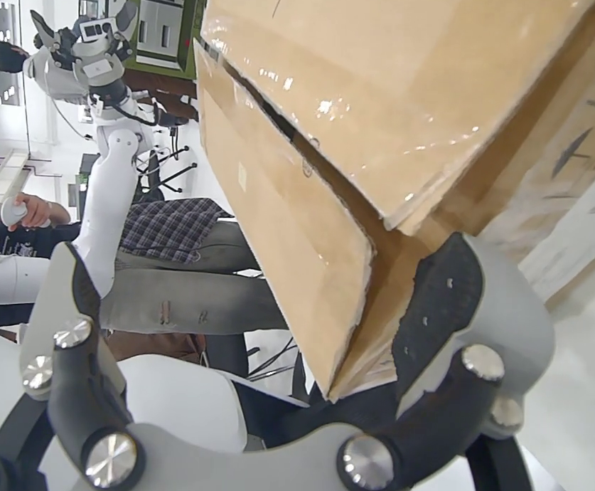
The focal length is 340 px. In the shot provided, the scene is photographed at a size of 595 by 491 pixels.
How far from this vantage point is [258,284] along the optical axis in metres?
1.048

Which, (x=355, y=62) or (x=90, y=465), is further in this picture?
(x=355, y=62)

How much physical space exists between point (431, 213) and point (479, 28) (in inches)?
2.04

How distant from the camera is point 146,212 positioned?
3.310 feet

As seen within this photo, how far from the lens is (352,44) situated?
131mm

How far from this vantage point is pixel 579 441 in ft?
0.759

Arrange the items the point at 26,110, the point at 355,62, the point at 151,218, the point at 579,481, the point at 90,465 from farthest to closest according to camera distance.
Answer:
the point at 26,110 > the point at 151,218 > the point at 579,481 > the point at 355,62 > the point at 90,465

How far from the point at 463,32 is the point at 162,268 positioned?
1.013m

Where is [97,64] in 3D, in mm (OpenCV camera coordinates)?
(-310, -280, 471)

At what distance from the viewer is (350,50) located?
0.132 metres

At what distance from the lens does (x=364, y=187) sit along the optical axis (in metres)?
0.119

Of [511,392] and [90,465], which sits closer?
[90,465]

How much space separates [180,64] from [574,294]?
208.3 cm

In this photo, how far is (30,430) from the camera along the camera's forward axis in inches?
2.59

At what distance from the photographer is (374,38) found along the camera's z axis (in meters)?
0.122

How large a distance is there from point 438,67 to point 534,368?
83mm

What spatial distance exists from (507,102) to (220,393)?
1.737 feet

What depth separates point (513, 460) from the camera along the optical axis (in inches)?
2.99

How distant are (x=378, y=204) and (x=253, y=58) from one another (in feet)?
0.470

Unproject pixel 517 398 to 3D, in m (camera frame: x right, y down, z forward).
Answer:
(0.048, 0.034, 0.079)

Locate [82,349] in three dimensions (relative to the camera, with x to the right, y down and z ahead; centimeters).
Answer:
(-5.0, 2.4, 7.3)

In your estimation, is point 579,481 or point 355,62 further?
point 579,481

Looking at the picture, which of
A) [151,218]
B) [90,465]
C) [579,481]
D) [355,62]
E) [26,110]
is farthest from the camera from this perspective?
[26,110]
